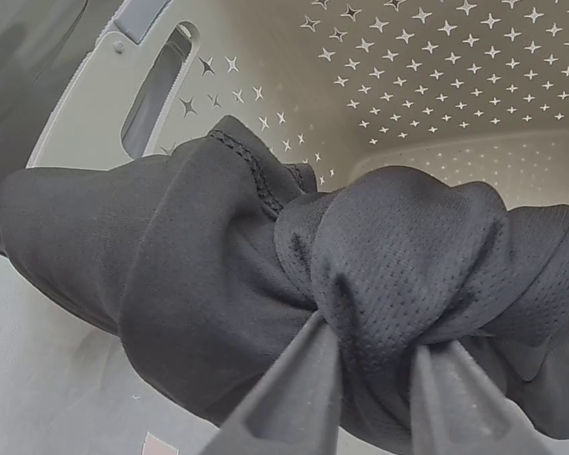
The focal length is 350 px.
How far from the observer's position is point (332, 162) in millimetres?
417

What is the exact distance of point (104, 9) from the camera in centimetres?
37.2

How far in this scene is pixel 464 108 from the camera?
1.131 ft

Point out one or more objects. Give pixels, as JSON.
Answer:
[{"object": "bunched black garment", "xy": [312, 269]}]

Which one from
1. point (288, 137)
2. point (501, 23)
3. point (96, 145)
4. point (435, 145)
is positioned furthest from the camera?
point (435, 145)

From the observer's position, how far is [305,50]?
302mm

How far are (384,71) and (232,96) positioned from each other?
0.159m

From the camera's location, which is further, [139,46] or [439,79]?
[439,79]

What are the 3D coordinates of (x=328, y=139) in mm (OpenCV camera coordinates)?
(50, -101, 399)

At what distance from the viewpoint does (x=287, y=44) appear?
11.47 inches

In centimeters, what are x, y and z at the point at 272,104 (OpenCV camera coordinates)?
(-1.4, -11.3, 31.7)

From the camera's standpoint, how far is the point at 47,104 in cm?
34.4

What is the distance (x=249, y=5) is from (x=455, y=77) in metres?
0.219

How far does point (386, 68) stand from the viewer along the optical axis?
0.315 metres

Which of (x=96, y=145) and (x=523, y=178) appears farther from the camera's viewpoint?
(x=523, y=178)

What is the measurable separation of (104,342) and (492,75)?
715 millimetres

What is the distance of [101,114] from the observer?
0.188m

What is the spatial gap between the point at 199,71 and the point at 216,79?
0.057ft
